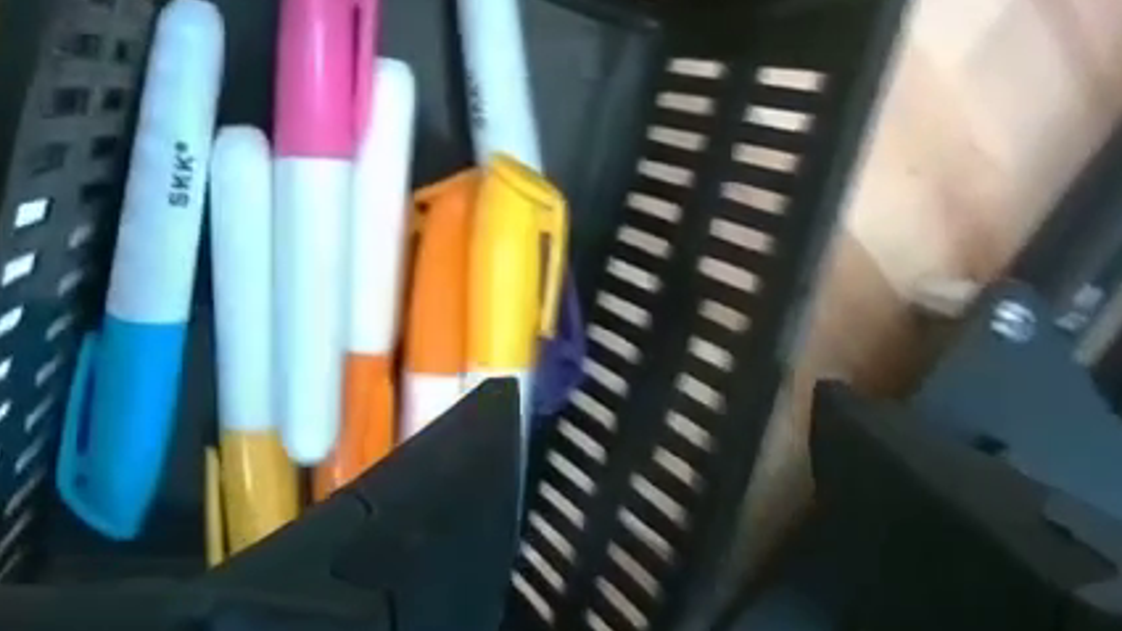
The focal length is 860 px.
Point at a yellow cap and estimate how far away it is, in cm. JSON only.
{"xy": [516, 265], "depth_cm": 15.3}
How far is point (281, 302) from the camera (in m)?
0.144
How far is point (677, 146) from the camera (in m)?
0.166
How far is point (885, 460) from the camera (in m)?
0.084
